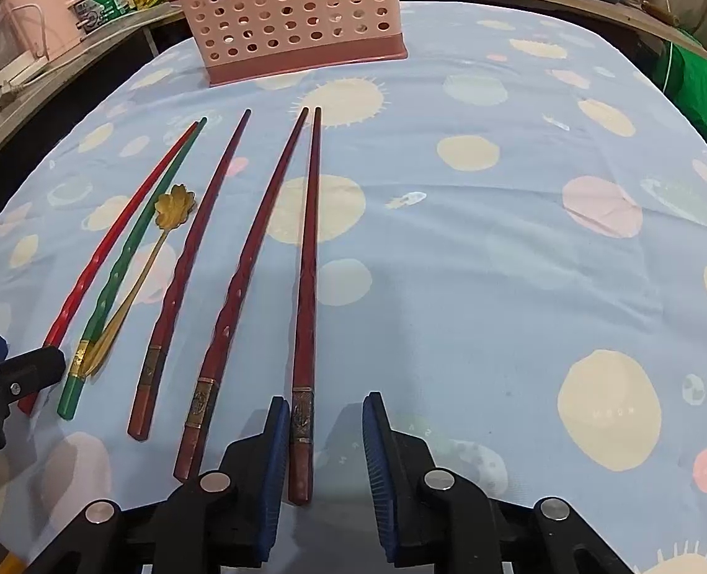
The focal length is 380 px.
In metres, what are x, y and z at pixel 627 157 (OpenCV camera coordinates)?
(0.179, -0.087, 0.192)

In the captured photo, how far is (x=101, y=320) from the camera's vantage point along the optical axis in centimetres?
16.3

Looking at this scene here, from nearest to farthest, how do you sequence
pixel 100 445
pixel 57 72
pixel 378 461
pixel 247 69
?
pixel 378 461
pixel 100 445
pixel 247 69
pixel 57 72

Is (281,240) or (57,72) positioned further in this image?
(57,72)

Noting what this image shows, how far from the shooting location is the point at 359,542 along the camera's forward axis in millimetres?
100

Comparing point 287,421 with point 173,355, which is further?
point 173,355

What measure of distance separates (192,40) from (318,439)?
639mm

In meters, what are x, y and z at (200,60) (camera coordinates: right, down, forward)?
(-0.183, -0.288, 0.392)

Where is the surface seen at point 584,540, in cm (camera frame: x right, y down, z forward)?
(4.7, 4.8, 5.3)

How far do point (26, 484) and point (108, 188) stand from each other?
21.2 cm

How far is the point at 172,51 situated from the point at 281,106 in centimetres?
40.0

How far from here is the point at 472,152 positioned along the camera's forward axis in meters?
0.201

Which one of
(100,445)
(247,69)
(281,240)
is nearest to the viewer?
(100,445)

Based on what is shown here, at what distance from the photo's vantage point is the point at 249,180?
0.211 meters

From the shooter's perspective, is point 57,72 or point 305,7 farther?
point 57,72

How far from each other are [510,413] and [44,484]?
0.655 feet

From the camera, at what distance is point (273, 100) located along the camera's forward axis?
269 mm

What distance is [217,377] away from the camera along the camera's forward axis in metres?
0.138

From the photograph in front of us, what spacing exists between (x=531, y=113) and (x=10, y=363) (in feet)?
1.072

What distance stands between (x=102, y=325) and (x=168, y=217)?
2.82 inches

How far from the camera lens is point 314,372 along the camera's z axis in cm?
13.7

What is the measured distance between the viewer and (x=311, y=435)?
0.402 feet

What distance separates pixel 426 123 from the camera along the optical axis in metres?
0.223
